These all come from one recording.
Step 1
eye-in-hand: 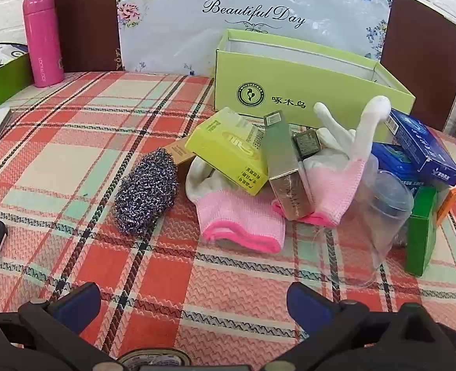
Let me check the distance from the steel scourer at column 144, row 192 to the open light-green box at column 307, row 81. 25.0 cm
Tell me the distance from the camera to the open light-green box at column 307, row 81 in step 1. 34.4 cm
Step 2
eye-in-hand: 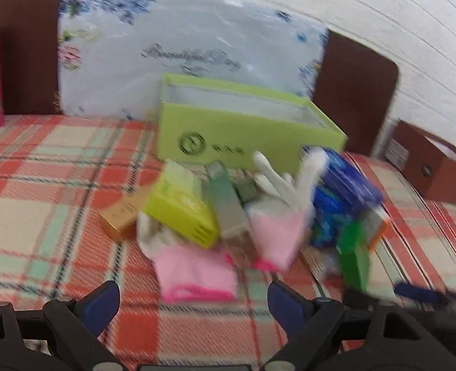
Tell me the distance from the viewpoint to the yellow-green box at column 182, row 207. 23.5 cm
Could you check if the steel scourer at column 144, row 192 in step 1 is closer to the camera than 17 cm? no
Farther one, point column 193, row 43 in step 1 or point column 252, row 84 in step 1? point column 193, row 43 in step 1
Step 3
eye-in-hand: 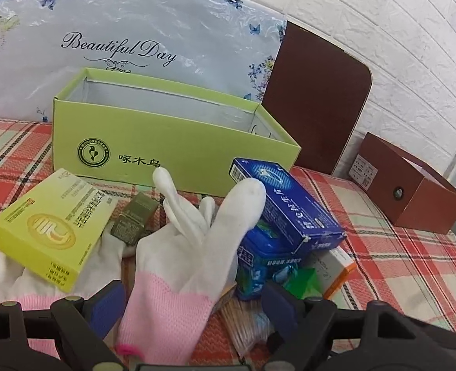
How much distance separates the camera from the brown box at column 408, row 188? 45.9 cm
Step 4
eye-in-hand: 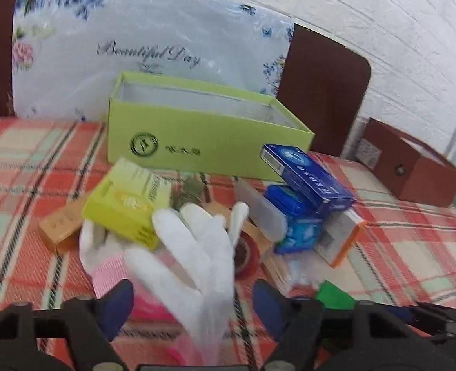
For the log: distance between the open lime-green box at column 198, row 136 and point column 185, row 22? 21.8 cm
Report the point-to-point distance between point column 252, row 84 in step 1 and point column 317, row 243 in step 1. 21.7 cm
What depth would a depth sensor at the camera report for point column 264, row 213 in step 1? 22.5 cm
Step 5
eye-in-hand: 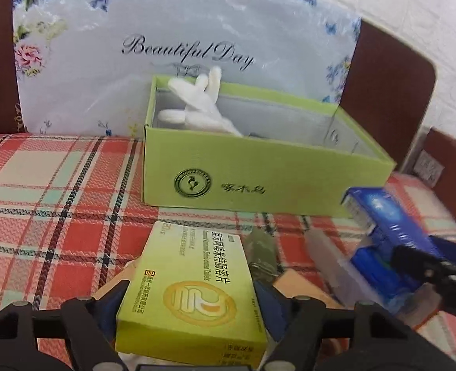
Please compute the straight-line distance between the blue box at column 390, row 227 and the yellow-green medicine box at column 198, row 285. 16.9 cm
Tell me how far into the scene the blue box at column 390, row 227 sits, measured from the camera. 21.1 cm
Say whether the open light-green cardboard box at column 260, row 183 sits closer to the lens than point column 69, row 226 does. no
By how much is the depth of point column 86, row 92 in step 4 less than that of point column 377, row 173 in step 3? 8.9 cm
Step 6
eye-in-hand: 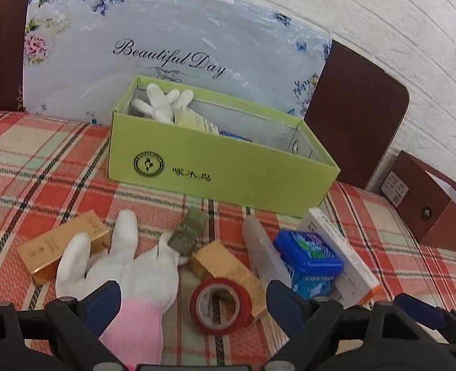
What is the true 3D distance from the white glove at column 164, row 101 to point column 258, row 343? 33.1 cm
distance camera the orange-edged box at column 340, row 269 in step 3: 22.2 cm
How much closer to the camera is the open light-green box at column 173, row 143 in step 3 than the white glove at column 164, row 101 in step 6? 10.0 cm
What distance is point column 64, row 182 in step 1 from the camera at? 25.9 cm
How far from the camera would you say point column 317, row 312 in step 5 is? 8.7 cm
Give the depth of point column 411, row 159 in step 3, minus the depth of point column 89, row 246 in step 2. 40.3 cm
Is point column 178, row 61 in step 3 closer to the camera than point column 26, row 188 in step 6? no
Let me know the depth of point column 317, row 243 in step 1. 24.0 cm
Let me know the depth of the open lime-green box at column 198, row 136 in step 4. 36.3 cm
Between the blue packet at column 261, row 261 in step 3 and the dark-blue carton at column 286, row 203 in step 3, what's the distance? 5.1 cm
